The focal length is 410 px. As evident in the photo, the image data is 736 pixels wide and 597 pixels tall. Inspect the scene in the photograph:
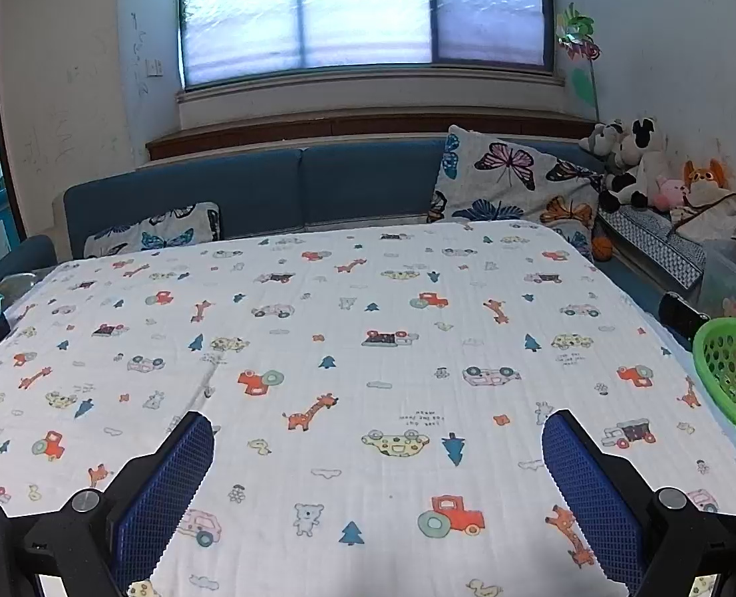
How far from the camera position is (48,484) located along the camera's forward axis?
0.816ft

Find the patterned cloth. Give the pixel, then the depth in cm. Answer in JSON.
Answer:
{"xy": [350, 354], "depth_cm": 40.5}

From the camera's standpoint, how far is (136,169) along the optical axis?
4.815 ft

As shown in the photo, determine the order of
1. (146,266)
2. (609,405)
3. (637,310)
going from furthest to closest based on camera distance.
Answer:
1. (146,266)
2. (637,310)
3. (609,405)

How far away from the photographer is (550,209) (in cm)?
124.1

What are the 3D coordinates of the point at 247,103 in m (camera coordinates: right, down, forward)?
(-0.621, -0.998, 1.867)

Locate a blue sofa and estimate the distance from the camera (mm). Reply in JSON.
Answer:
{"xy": [257, 187], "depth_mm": 1373}

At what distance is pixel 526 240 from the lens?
0.637 metres

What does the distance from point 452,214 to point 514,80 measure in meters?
1.134

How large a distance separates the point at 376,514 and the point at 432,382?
14.2 centimetres

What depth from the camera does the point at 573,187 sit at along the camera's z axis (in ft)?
4.102

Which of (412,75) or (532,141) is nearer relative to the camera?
(532,141)

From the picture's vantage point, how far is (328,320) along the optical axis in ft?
1.516

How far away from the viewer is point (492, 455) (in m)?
0.284

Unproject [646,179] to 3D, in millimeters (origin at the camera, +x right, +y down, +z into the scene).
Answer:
(946, -409, 1119)

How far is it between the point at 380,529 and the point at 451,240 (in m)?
0.493

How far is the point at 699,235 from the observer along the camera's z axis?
34.35 inches

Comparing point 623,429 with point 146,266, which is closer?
point 623,429

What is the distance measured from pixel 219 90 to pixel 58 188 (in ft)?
3.127
